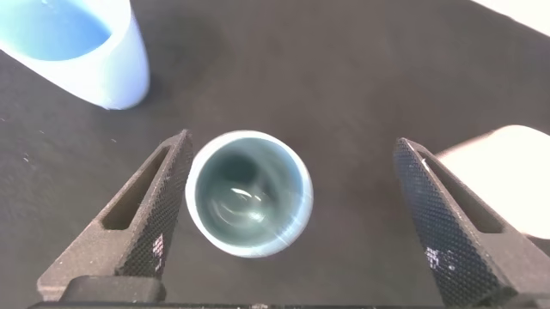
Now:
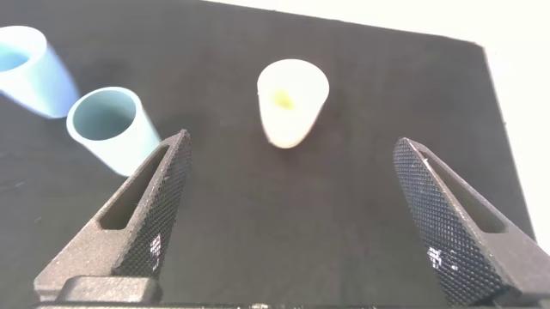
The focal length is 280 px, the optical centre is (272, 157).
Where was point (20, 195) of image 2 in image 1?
[64, 237]
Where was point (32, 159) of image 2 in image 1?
[78, 177]
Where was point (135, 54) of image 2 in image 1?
[232, 15]
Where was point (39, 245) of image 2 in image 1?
out of view
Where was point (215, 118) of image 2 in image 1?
[345, 153]
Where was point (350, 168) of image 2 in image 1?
hidden
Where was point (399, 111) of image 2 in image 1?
out of view
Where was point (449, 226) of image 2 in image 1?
on the gripper
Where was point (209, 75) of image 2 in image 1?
[339, 78]
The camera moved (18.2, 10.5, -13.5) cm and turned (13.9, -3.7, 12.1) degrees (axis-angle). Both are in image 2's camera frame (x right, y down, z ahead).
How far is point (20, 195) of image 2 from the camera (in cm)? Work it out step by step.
In image 1: (64, 237)
Lens distortion: small
With the camera's turn undone = (64, 237) rotated by (-13.9, 3.7, -12.1) degrees = (97, 357)
Parallax in y = 357 − 195 = 162 px
Pixels from centre = 357 − 157 = 200 px
Depth = (focal length × move down − pixels from centre × move ahead) ÷ parallax = (280 × 10.5 − 200 × (-13.5)) ÷ 162 = (2940 − (-2700)) ÷ 162 = 5640 ÷ 162 = 34.8 cm
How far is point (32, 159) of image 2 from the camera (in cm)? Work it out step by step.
In image 1: (78, 177)
Lens distortion: small
With the camera's turn undone = (78, 177) rotated by (-13.9, 3.7, -12.1) degrees = (108, 285)
Parallax in y = 285 − 159 = 126 px
Pixels from centre = 285 − 157 = 128 px
Depth = (focal length × move down − pixels from centre × move ahead) ÷ parallax = (280 × 10.5 − 128 × (-13.5)) ÷ 126 = (2940 − (-1728)) ÷ 126 = 4668 ÷ 126 = 37.0 cm
